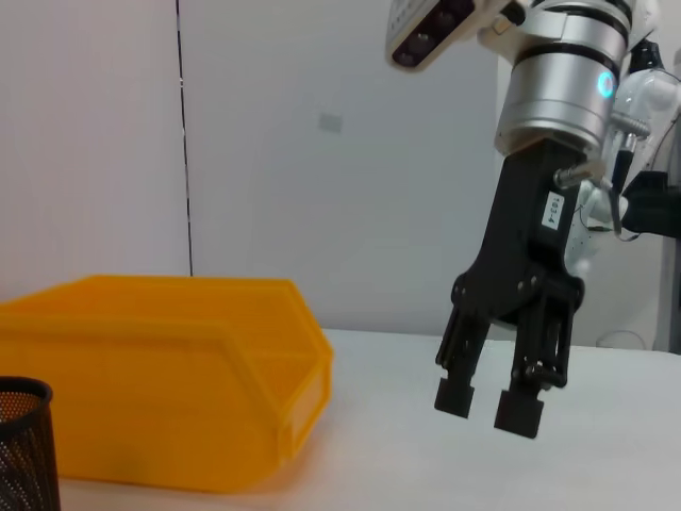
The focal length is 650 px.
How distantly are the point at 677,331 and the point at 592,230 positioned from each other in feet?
1.796

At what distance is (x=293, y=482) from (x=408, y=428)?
0.400ft

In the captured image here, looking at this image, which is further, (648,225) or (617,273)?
(617,273)

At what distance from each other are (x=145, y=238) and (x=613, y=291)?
6.021 feet

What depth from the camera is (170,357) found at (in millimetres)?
407

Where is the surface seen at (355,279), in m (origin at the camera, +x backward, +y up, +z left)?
(-0.839, -0.027, -0.029)

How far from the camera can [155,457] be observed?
429mm

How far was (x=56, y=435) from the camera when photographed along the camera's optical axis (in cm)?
44.3

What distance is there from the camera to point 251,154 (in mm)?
844

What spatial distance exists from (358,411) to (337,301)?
0.977 feet

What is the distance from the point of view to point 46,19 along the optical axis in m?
0.595

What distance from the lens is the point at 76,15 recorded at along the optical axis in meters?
0.638

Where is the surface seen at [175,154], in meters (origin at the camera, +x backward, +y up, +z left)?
(-0.835, 0.133, 0.203)

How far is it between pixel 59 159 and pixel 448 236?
447 mm

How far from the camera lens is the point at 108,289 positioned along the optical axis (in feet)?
1.799

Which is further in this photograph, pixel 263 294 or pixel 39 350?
pixel 263 294

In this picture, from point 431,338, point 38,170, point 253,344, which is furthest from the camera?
point 431,338

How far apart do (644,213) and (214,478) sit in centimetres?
186.2

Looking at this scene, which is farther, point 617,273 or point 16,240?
point 617,273

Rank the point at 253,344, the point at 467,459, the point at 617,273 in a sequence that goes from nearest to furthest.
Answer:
the point at 467,459
the point at 253,344
the point at 617,273

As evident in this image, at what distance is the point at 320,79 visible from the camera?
80.8 centimetres

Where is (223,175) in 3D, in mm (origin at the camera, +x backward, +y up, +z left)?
(-856, 111, 144)

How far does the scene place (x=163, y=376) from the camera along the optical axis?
41.2 centimetres
